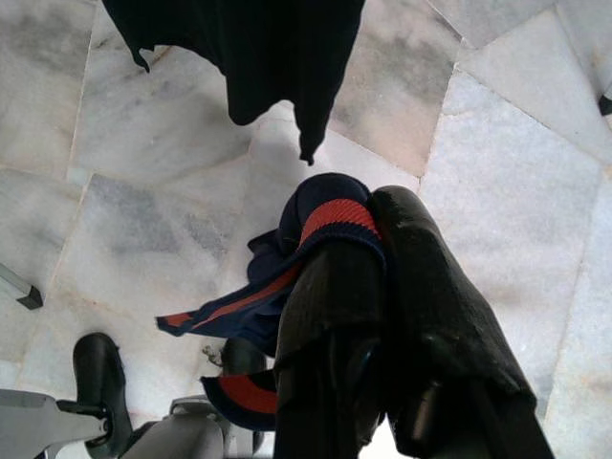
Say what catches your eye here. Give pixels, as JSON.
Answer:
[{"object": "navy-red garment", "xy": [288, 277]}]

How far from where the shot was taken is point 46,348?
2.035 ft

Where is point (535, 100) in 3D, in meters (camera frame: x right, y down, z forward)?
(0.431, -0.237, 0.727)

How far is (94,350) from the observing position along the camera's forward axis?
59.9 centimetres

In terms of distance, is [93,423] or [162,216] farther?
[162,216]

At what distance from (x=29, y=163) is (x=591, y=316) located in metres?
1.018

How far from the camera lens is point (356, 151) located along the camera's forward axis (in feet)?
2.258

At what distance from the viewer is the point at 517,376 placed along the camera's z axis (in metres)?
0.077

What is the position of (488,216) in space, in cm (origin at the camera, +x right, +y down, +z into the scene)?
(32.5, -1.7, 69.6)

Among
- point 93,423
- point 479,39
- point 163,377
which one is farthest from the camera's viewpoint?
point 479,39

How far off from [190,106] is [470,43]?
535mm

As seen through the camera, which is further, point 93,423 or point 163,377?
point 163,377

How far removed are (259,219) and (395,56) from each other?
15.47 inches

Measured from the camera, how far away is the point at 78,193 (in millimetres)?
650

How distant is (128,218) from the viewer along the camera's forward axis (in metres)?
0.650

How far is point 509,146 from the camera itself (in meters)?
0.713

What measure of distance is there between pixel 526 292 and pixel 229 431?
0.562 m

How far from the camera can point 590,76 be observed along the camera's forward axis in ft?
2.431
